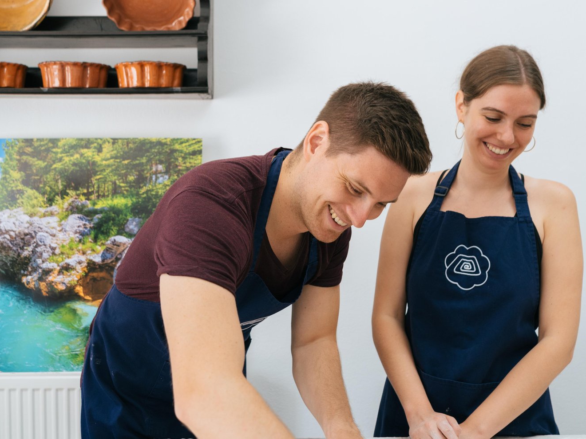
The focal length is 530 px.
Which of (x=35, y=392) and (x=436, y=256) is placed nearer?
(x=436, y=256)

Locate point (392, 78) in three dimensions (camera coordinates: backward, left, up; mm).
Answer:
(-2001, -373, 531)

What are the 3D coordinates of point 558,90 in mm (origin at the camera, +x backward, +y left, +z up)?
(-2016, -1004, 488)

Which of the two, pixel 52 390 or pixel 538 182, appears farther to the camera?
pixel 52 390

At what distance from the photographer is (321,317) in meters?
1.27

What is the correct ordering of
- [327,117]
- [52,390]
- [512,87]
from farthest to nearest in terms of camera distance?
[52,390], [512,87], [327,117]

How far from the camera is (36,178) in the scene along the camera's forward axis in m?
1.93

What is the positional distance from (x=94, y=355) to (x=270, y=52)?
49.3 inches

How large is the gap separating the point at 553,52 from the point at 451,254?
3.73 feet

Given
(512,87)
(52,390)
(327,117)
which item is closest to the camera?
(327,117)

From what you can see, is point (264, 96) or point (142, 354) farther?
point (264, 96)

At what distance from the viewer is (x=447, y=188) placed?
138 centimetres

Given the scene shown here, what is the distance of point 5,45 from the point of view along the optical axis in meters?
1.88

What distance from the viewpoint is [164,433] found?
49.0 inches

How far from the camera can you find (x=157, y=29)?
1800 mm

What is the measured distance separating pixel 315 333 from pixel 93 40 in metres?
1.26

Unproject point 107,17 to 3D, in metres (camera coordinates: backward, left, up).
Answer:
(-1.83, 0.64, 0.69)

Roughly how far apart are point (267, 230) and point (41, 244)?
4.04 ft

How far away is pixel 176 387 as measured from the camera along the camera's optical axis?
0.74m

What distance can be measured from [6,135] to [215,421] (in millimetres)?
1650

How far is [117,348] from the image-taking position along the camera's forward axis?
3.82ft

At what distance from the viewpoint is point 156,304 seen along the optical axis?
1.04 meters

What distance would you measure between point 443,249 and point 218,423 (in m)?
0.81
